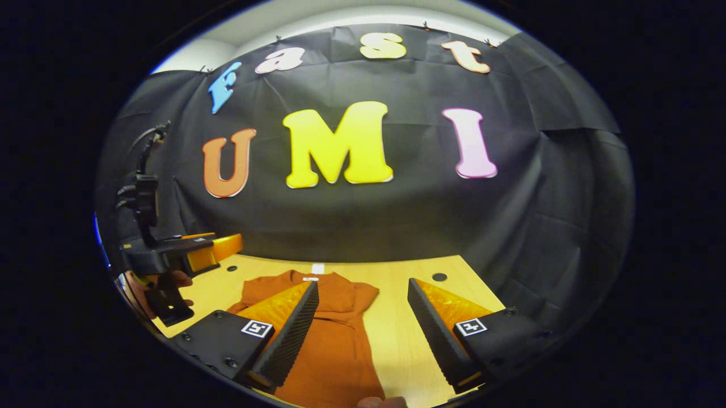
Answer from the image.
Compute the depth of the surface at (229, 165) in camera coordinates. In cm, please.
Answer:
Roughly 57.7 centimetres.
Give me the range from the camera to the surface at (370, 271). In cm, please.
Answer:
Roughly 65.3 centimetres.
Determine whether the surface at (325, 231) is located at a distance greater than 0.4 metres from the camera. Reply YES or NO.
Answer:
YES.
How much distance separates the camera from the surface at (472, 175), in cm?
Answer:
Roughly 56.6 centimetres.
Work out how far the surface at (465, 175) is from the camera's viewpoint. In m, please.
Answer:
Roughly 0.568 metres.
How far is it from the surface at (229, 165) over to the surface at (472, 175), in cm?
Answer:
Roughly 94.0 centimetres.
